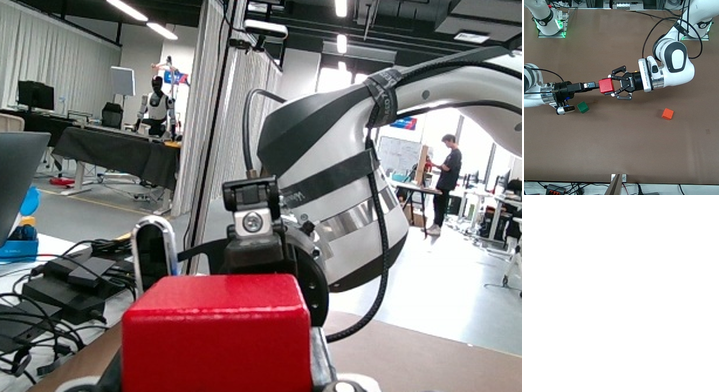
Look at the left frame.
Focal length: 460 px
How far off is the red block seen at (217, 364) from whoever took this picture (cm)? 11.7 centimetres or so.
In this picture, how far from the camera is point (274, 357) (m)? Estimated at 0.117 metres.
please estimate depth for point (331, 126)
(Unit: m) Estimated at 0.448 metres.
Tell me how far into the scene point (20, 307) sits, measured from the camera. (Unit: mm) It's about 959 millimetres away.
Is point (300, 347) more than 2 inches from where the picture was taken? yes
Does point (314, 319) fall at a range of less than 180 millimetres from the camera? no
